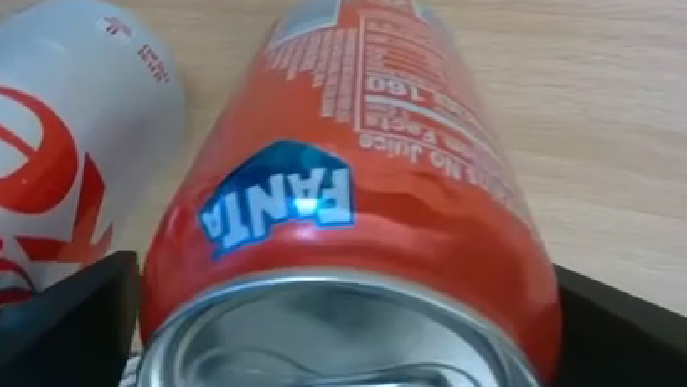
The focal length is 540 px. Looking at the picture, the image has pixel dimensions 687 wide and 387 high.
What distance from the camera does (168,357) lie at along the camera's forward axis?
0.221ft

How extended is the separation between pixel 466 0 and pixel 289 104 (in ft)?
0.32

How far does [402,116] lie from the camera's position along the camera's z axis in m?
0.08

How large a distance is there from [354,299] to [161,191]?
156 millimetres

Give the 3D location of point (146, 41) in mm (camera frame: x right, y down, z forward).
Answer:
(-58, -45, 152)

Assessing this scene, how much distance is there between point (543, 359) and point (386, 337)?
2.3 centimetres

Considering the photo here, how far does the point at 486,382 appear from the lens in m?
0.07

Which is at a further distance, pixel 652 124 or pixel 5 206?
pixel 652 124

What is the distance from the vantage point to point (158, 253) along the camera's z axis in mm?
74

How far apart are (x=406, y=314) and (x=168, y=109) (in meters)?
0.11

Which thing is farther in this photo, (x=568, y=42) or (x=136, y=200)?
(x=568, y=42)

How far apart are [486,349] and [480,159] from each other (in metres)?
0.03

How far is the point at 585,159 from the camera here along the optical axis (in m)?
0.19

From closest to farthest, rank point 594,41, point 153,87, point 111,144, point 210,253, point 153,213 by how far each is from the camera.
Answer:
1. point 210,253
2. point 111,144
3. point 153,87
4. point 594,41
5. point 153,213

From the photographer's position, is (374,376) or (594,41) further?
(594,41)

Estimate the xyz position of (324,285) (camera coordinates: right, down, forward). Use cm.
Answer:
(-0.2, 1.0, 6.0)

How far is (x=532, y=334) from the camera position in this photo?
0.07 metres

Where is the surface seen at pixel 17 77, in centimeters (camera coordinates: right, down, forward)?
(-6.9, -2.4, 10.6)

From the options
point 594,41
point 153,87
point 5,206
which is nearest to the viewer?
point 5,206

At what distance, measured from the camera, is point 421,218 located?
0.06 metres

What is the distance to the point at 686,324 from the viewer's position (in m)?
0.08

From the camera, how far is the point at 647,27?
0.535 feet

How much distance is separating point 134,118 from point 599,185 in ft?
0.49
